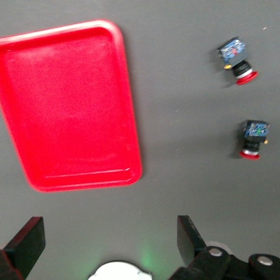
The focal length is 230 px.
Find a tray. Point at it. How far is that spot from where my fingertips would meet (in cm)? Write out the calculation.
Where the fingertips would meet: pixel (111, 231), depth ≈ 16.4 cm
Tray: pixel (65, 106), depth ≈ 48.4 cm
Forward = object depth - fingertip depth = 48.4 - 16.4 = 32.0 cm
Right of the fingertips ≈ -11.8 cm
Down from the fingertips ≈ -14.3 cm
Total distance = √(forward² + right² + down²) = √(32.0² + (-11.8)² + (-14.3)²) = 37.0 cm
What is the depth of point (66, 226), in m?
0.612
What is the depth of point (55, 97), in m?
0.478
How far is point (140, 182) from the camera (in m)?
0.541
